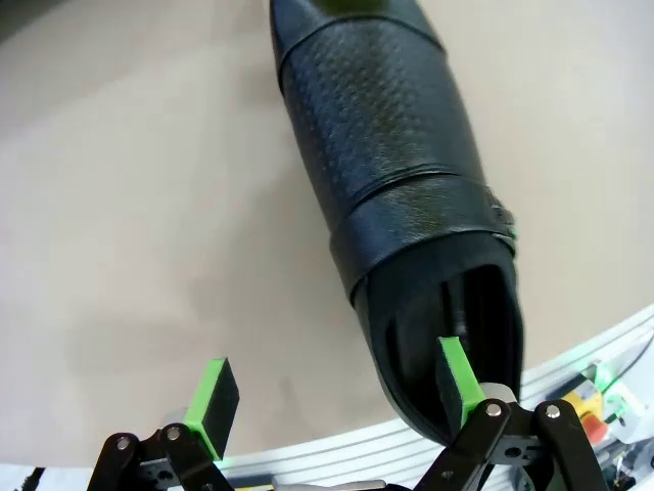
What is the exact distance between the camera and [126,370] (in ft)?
0.735

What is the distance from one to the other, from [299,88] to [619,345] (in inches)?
24.21

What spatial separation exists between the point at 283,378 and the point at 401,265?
6.01 inches

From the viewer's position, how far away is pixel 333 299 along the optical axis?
0.721 feet

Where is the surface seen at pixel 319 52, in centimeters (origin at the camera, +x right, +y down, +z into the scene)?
(-0.4, -8.1, 13.6)

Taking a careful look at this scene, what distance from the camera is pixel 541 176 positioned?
0.208 m

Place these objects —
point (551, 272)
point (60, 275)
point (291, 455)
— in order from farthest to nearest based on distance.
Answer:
point (291, 455)
point (551, 272)
point (60, 275)

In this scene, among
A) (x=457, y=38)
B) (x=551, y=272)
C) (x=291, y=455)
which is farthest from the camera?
(x=291, y=455)

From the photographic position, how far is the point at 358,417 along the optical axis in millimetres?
255

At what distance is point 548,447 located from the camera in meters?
0.080

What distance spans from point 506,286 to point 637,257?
0.765 feet

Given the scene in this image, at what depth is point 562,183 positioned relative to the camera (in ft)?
0.694

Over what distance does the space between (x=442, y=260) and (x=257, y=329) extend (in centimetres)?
14.1

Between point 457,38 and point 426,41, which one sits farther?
point 457,38

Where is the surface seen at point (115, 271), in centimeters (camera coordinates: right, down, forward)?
(-12.9, 1.2, 20.0)

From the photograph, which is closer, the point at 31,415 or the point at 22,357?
the point at 22,357

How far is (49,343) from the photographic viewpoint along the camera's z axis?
21.1cm

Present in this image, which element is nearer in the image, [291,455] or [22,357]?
[22,357]

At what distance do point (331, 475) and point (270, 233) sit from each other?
1.414 feet

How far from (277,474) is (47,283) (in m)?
0.414

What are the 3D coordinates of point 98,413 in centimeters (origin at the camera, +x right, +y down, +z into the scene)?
(-18.3, 12.9, 23.6)

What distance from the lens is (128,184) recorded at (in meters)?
0.185

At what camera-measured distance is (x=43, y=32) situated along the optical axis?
0.145 m
